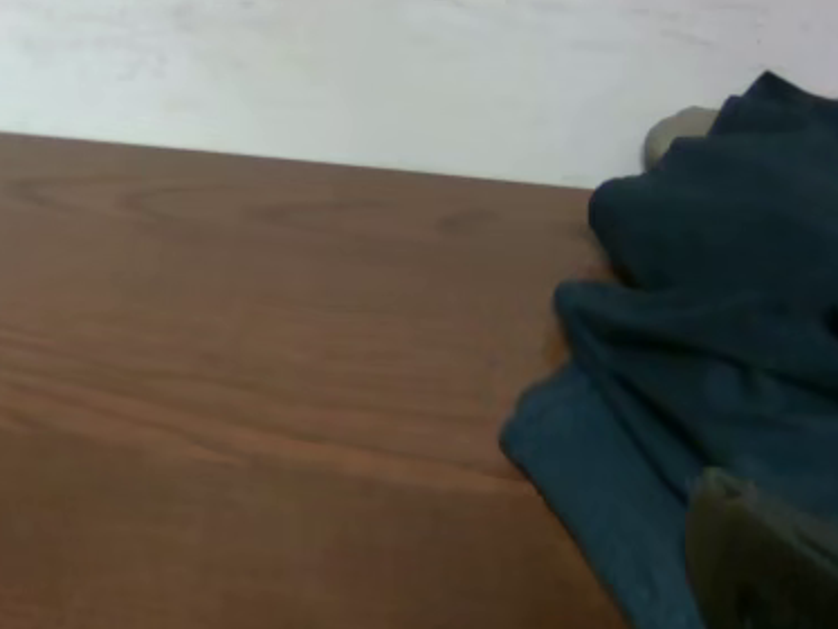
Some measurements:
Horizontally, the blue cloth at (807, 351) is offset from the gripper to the right.
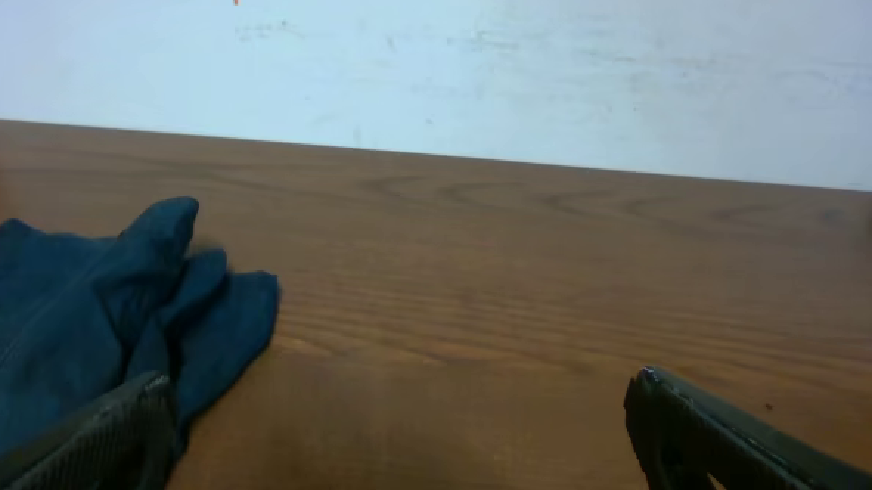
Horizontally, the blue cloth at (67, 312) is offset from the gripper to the left.
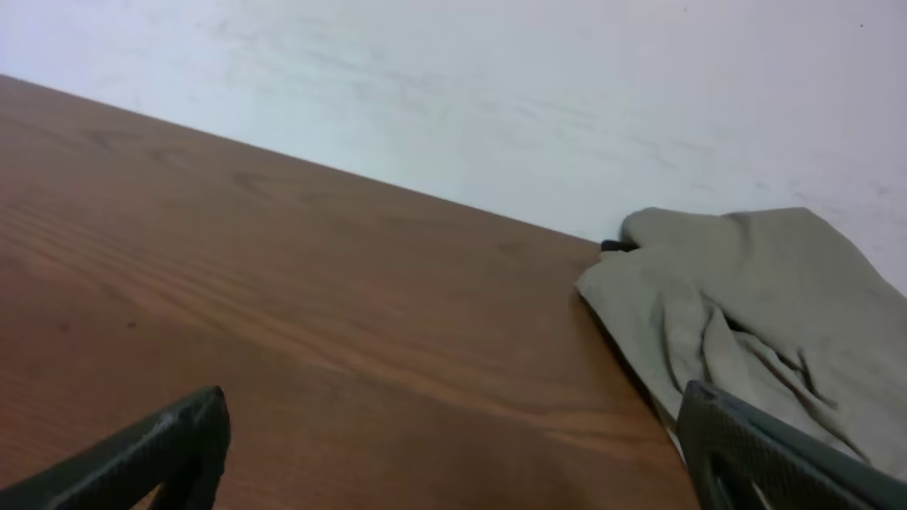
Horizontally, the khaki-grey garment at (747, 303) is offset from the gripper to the right.
